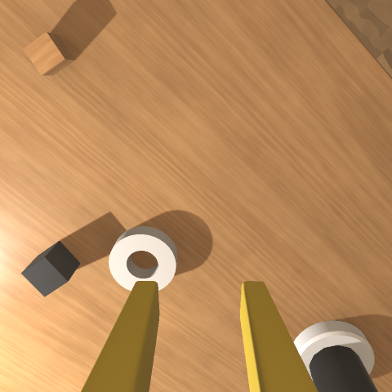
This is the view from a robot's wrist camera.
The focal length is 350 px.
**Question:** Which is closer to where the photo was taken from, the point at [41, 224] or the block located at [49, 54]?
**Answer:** the block located at [49, 54]

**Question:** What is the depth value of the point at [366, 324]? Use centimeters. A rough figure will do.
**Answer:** 39 centimetres

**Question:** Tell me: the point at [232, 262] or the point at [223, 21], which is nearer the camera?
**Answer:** the point at [223, 21]

